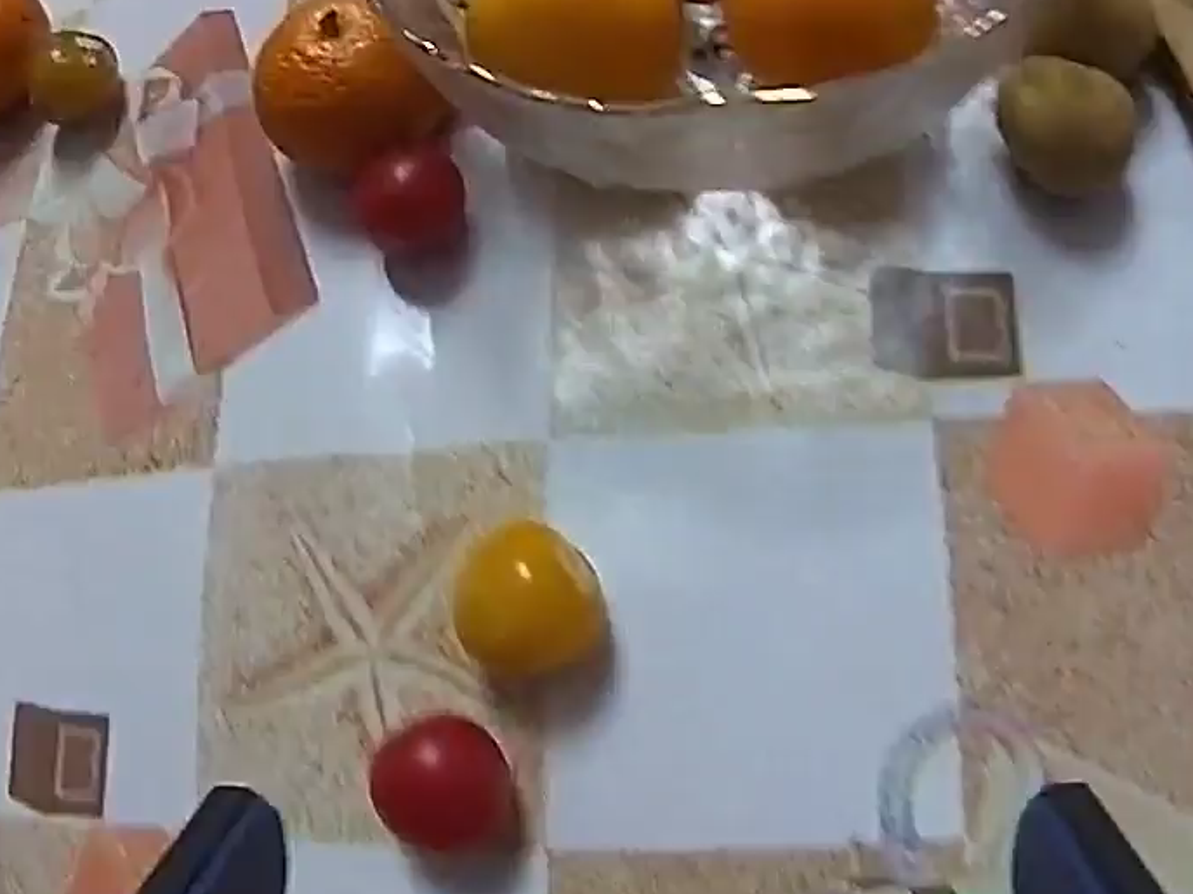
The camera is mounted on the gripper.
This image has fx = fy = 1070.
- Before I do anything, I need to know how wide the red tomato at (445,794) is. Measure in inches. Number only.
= 0.8
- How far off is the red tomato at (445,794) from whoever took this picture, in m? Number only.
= 0.146
